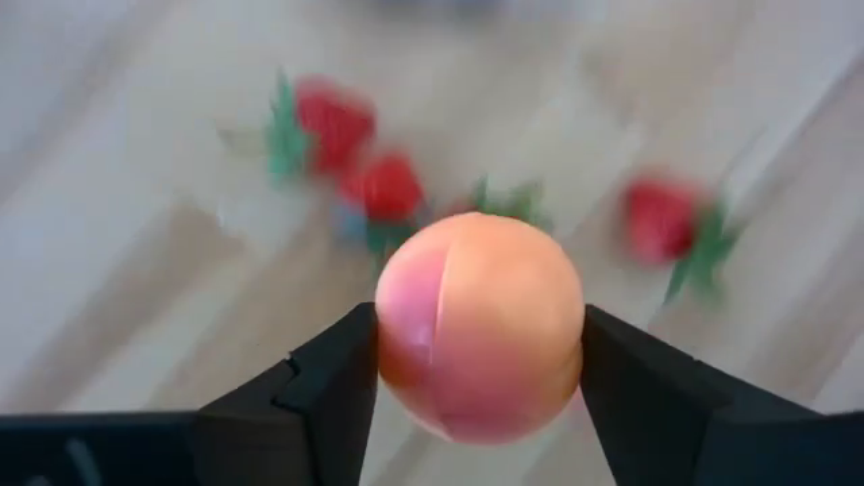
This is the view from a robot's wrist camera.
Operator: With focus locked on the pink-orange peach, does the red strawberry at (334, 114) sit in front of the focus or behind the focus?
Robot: behind the focus
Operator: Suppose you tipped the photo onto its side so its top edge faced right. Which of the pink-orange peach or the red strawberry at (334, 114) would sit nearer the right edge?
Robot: the red strawberry
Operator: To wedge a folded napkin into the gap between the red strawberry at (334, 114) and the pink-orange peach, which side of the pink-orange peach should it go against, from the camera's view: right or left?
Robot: left
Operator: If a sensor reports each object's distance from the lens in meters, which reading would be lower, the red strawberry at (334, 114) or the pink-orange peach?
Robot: the pink-orange peach
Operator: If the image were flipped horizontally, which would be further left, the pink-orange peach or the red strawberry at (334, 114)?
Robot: the pink-orange peach
